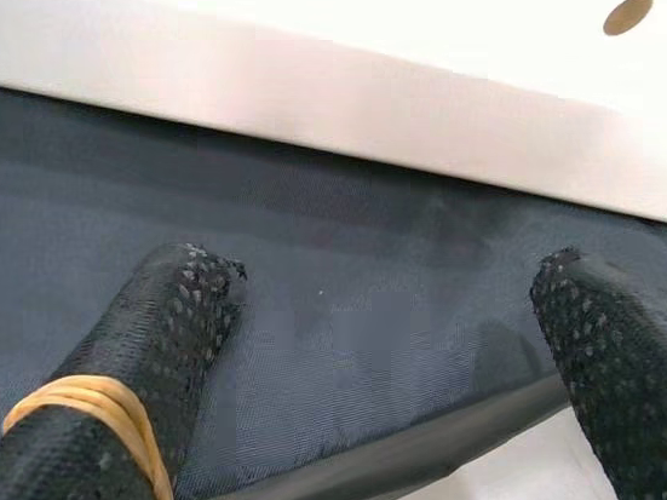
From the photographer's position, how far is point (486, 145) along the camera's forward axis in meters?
0.123

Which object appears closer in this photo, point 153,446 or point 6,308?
point 153,446

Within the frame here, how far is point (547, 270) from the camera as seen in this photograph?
94 millimetres

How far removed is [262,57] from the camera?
10.5 cm

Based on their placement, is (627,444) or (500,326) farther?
(500,326)

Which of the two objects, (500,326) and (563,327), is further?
(500,326)

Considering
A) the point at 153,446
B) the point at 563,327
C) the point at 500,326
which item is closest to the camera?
the point at 153,446

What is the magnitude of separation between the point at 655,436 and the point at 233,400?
69mm

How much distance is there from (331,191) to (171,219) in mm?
42

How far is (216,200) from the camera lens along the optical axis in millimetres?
125

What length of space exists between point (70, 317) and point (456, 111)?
0.094m

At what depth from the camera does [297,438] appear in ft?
0.311

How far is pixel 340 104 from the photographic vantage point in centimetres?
11.4

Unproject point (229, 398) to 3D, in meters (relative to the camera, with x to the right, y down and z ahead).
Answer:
(-0.020, 0.029, 0.095)

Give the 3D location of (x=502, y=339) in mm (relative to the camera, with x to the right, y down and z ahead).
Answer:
(42, 22, 120)

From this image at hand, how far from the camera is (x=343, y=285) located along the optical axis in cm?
12.0

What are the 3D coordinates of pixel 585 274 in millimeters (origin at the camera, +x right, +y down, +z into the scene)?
(42, 4, 82)

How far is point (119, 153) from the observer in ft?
0.414

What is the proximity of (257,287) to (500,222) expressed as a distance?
74mm

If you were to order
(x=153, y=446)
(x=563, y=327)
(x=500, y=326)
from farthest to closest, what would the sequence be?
(x=500, y=326), (x=563, y=327), (x=153, y=446)

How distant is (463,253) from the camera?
0.134 metres

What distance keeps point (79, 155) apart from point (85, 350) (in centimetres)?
7.7

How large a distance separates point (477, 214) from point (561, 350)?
2.45 inches
